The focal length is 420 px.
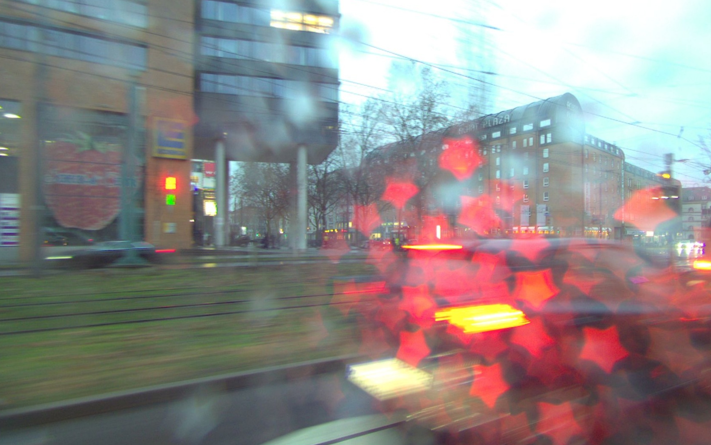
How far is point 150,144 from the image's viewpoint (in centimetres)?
3250

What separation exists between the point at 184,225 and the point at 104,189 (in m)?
6.06

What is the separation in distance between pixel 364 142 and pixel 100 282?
42.3m

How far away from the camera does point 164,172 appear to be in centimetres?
3310

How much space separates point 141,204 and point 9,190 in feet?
26.2

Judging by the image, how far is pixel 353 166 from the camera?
49327 millimetres

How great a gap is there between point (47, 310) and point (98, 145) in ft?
88.0

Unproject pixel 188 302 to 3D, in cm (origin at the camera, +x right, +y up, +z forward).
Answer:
(-389, -178, 977)

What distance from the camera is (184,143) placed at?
110ft

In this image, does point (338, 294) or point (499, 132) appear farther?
point (338, 294)

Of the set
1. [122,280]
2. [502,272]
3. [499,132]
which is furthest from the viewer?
[122,280]

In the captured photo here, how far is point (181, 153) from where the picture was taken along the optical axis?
33508mm

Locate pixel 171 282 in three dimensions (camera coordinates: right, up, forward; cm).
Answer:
(-604, -188, 1379)

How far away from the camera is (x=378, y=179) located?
45.6 m

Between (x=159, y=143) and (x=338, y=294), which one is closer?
(x=338, y=294)

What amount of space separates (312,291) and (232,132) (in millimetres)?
29633

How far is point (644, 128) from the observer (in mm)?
16273

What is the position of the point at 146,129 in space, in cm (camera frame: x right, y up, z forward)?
(-1600, 688, 3247)

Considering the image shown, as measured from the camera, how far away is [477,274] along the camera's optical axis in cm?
273

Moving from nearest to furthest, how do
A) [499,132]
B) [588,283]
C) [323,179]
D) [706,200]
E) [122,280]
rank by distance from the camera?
[588,283]
[499,132]
[706,200]
[122,280]
[323,179]

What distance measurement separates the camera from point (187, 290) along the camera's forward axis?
11.5 metres

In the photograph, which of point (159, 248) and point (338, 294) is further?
point (159, 248)

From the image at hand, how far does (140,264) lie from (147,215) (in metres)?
18.5
